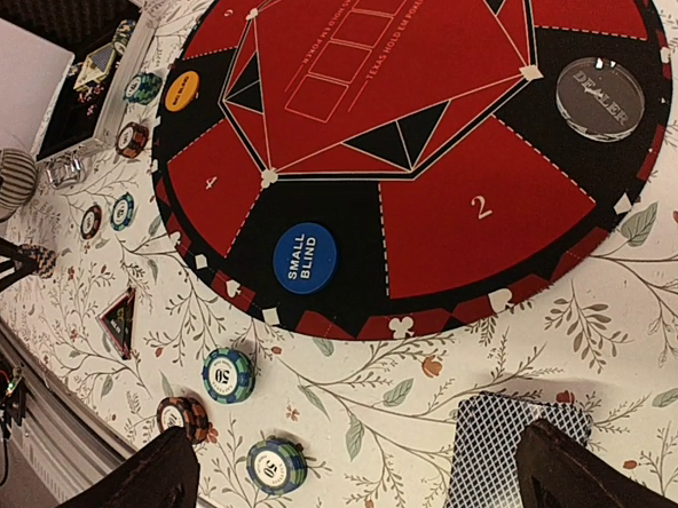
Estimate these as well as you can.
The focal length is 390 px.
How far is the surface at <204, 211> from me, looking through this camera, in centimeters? Somewhere near 31.3 centimeters.
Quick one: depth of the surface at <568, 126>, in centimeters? It's roughly 20.5 centimeters from the lens.
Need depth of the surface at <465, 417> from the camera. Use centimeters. I'd say 18.1 centimeters.
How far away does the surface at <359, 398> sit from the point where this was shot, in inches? I'd estimate 9.1 inches.
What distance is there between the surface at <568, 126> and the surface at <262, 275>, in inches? 9.0 inches or so.
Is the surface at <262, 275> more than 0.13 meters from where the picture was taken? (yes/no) Yes
